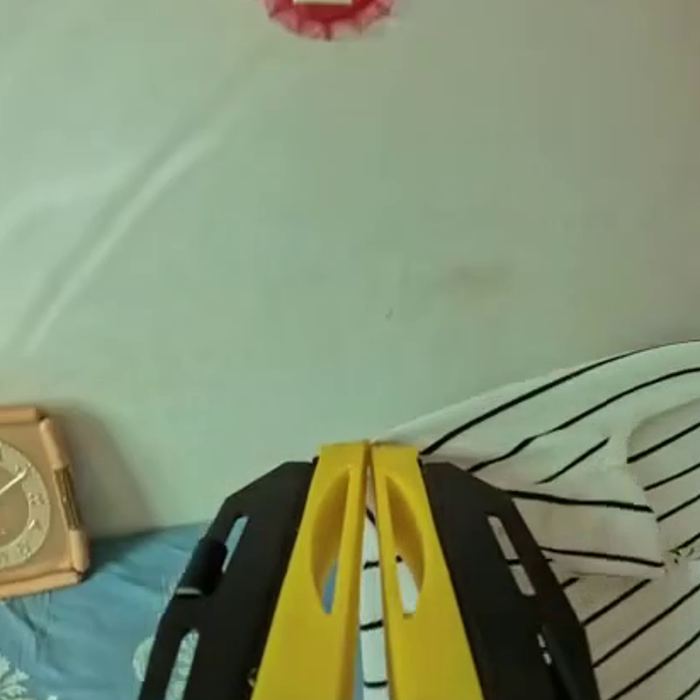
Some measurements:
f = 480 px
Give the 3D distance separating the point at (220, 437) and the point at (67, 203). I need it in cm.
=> 70.3 centimetres
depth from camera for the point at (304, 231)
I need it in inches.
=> 46.1 inches
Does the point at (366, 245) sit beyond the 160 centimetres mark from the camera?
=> No
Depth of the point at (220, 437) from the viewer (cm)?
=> 124.2 centimetres
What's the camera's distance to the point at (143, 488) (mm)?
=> 1194 millimetres
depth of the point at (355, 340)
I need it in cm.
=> 124.4 centimetres
